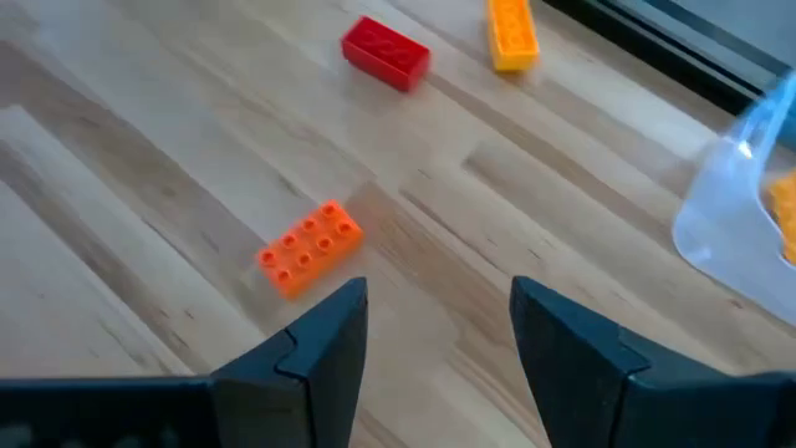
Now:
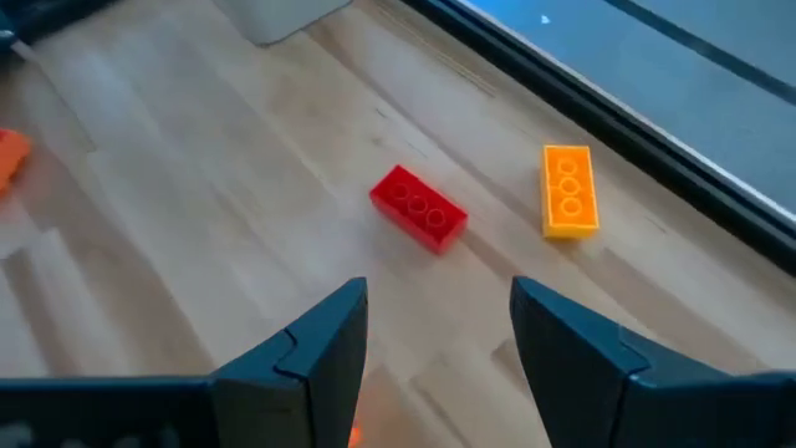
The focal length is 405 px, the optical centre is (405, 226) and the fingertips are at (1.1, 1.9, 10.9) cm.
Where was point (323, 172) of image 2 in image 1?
[288, 32]
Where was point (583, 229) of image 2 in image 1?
[528, 56]
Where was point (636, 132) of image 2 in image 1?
out of view
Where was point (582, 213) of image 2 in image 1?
[524, 44]
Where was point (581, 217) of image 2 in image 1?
[524, 46]
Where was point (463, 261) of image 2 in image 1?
[429, 97]
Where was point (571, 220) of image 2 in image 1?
[517, 49]
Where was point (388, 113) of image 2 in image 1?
out of view
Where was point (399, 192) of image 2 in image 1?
[368, 37]
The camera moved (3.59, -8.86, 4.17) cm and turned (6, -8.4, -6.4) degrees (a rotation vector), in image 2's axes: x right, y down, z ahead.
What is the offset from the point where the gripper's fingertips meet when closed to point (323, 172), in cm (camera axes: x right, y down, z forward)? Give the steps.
Same point in image 1: (288, 32)
Lens distortion: small
Corrected for the turn = (288, 32) rotated by (-6, 8.4, 6.4) degrees = (372, 78)
Disparity in y = 78 - 172 = -94 px
Pixels from centre = 78 - 226 = -148 px
Depth = (focal length * move down - pixels from centre * move ahead) / disparity = (405 * (-8.86) - (-148) * 4.17) / (-94) = (-3588.3 - (-617.16)) / (-94) = -2971.14 / (-94) = 31.6 cm
Right of the camera = (x - centre x) * depth / focal length = (323 - 405) * 31.6 / 405 = -6.4 cm
Down from the camera = (y - centre y) * depth / focal length = (172 - 226) * 31.6 / 405 = -4.2 cm
From the fingertips = (right, down, depth) - fingertips = (-6.4, -4.2, 31.6) - (1.1, 1.9, 10.9) = (-7.5, -6.1, 20.7) cm
If I closed now, would that point be between the fingertips? no
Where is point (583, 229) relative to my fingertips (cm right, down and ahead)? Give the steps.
Same point in image 1: (528, 56)
Lens distortion: small
Corrected for the turn = (528, 56) rotated by (-6, 8.4, 6.4) degrees = (607, 114)
Disparity in y = 114 - 229 = -115 px
Pixels from centre = 114 - 226 = -112 px
Depth = (focal length * move down - pixels from centre * move ahead) / disparity = (405 * (-8.86) - (-112) * 4.17) / (-115) = (-3588.3 - (-467.04)) / (-115) = -3121.26 / (-115) = 27.1 cm
Right of the camera = (x - centre x) * depth / focal length = (583 - 405) * 27.1 / 405 = 11.9 cm
Down from the camera = (y - centre y) * depth / focal length = (229 - 226) * 27.1 / 405 = 0.2 cm
From the fingertips = (right, down, depth) - fingertips = (11.9, 0.2, 27.1) - (1.1, 1.9, 10.9) = (10.8, -1.7, 16.2) cm
If I closed now, would that point be between the fingertips? no
